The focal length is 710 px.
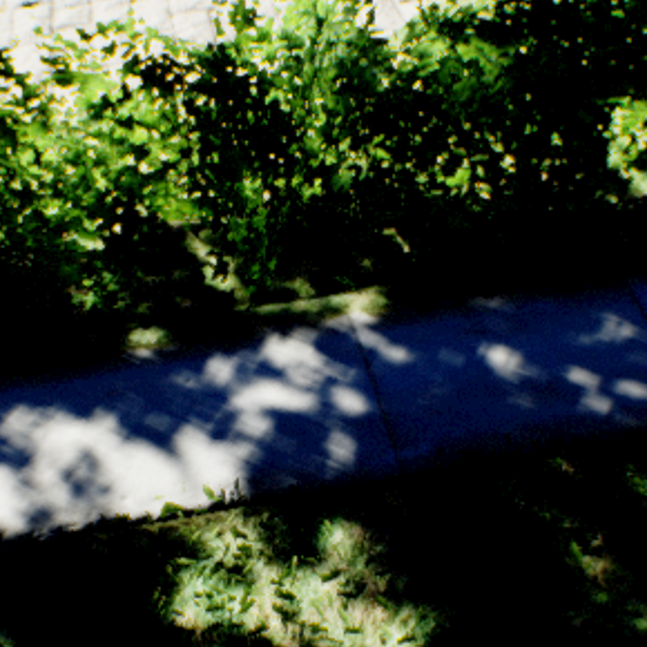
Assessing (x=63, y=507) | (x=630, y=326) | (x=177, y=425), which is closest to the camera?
(x=63, y=507)

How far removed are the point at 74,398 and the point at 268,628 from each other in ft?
5.91

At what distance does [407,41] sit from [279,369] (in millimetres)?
2169

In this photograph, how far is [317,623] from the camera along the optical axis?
3224mm

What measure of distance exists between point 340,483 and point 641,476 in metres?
1.60

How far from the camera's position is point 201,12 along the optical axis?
7.26 meters

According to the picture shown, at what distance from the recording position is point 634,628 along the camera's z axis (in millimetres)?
3258

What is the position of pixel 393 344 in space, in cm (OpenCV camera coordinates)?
(42, 15, 440)

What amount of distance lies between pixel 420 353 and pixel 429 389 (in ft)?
0.88

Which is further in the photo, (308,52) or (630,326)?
(630,326)

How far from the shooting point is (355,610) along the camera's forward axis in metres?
3.29

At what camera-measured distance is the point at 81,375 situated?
422 cm

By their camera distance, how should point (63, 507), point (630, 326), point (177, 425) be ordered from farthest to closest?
1. point (630, 326)
2. point (177, 425)
3. point (63, 507)

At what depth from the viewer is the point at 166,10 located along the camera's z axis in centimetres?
729

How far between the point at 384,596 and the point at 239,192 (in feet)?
7.83

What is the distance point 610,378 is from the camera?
167 inches

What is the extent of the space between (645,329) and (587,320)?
342mm

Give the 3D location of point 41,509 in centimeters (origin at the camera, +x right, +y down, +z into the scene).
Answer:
(-150, 99, 363)

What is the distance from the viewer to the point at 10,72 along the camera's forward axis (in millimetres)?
4268

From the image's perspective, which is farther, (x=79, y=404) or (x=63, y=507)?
(x=79, y=404)

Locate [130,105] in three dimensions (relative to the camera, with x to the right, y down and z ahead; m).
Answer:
(-1.23, -1.34, 4.64)

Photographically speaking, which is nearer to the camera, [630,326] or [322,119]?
[322,119]

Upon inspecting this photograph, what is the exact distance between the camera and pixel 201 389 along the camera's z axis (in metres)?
4.16
